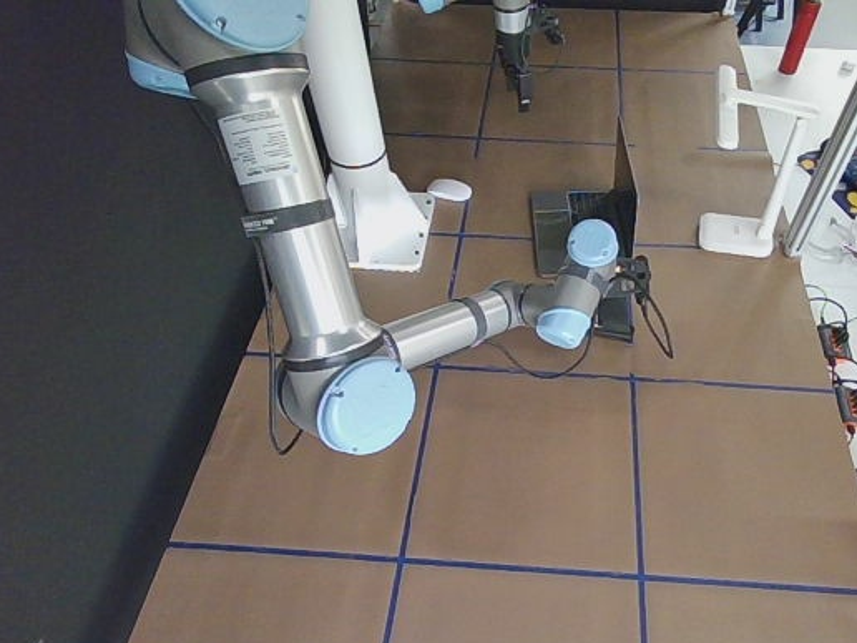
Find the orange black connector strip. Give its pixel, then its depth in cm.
(854, 401), 128.3 cm
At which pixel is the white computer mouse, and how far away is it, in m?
(454, 190), 1.547 m
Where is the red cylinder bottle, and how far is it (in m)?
(803, 25), 2.009 m
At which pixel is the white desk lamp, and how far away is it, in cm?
(721, 235), 145.1 cm
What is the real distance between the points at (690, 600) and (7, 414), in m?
0.998
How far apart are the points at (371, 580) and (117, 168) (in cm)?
75.6
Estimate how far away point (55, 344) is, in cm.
85.9
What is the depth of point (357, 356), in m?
0.674
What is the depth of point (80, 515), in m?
0.956
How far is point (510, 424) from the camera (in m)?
1.173
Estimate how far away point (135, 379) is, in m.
1.061
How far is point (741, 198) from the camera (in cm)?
156.7
